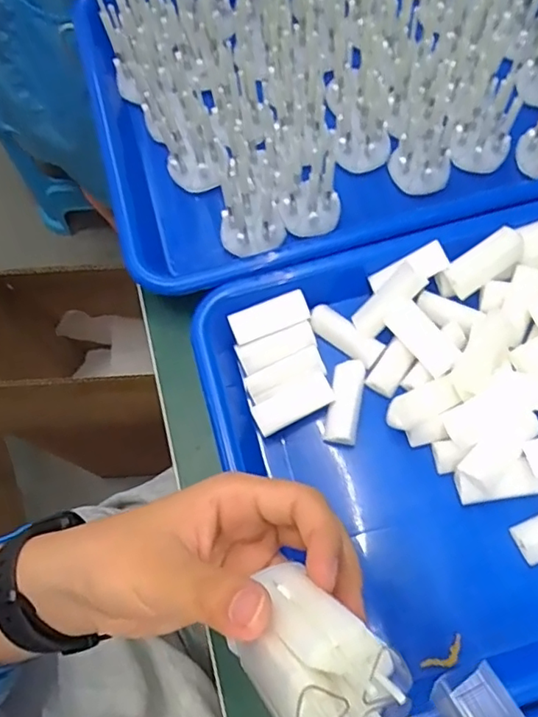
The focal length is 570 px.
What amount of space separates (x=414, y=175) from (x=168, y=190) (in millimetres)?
162

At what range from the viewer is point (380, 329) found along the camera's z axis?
33.1 cm

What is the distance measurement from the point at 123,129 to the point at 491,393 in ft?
1.02

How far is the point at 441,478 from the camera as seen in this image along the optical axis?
0.31 metres

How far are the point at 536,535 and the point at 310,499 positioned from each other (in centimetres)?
14.0

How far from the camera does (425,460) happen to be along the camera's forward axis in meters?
0.31

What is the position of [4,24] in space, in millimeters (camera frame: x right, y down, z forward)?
(-348, -440, 832)

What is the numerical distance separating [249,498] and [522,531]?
6.07 inches

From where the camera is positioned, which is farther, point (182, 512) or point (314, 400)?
point (314, 400)

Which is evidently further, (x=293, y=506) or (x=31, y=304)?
(x=31, y=304)

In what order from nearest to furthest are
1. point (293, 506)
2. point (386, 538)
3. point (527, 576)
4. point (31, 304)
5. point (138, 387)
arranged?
point (293, 506)
point (527, 576)
point (386, 538)
point (138, 387)
point (31, 304)

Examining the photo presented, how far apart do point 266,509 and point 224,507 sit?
0.02m

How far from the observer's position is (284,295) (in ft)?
1.09

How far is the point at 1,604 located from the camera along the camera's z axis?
0.25m

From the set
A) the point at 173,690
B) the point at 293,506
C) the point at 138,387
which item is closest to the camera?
the point at 293,506

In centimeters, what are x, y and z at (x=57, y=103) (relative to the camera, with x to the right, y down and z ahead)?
(-29.5, -35.7, 86.9)

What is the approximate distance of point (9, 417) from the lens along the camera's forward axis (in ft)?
2.30

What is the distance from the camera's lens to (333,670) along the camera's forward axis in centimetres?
16.8

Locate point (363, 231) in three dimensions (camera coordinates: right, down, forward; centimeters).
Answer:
(5.7, -7.4, 34.0)

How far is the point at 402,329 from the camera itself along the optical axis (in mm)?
325

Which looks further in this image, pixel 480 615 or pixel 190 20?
pixel 190 20

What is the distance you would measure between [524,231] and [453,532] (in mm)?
180

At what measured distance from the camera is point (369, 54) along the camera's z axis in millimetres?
370
